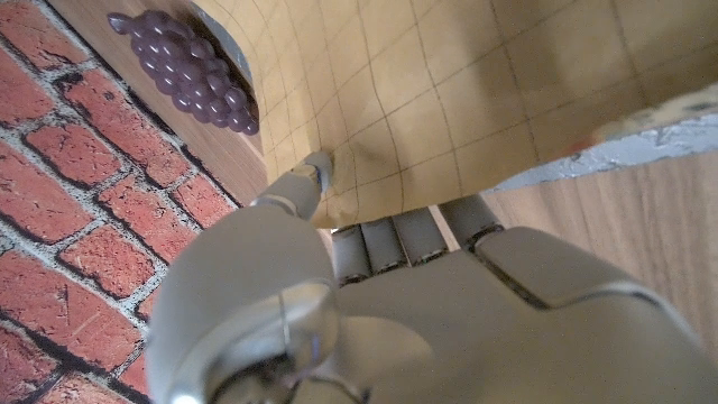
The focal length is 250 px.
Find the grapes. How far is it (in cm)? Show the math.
Pixel: (192, 73)
Endpoints: (160, 92), (213, 47)
Span in the image = sqrt((213 - 160)^2 + (92 - 47)^2) = 70 px
True span ≈ 6.2 cm
Depth = focal length * true span / span in the image = 250 * 6.2 / 70 = 22.1 cm
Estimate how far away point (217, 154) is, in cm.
39.1
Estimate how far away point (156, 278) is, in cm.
37.8
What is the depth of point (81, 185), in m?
0.34
